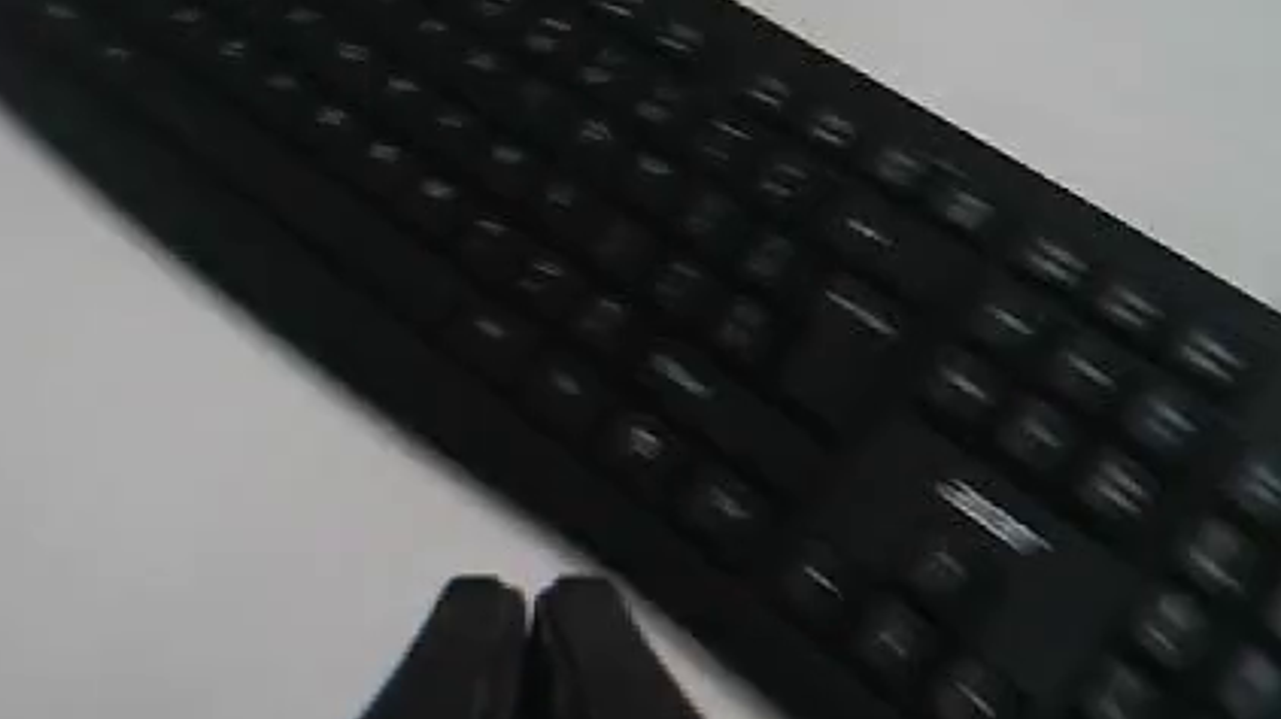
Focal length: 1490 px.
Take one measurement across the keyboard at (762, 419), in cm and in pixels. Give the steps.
Actual size ≈ 13.6 cm
Edges: (635, 580), (980, 144)
Size in pixels = √((980 − 635)² + (580 − 144)²) = 556 px
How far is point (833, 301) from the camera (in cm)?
35.4
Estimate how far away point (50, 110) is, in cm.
42.0
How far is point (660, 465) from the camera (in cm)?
34.6
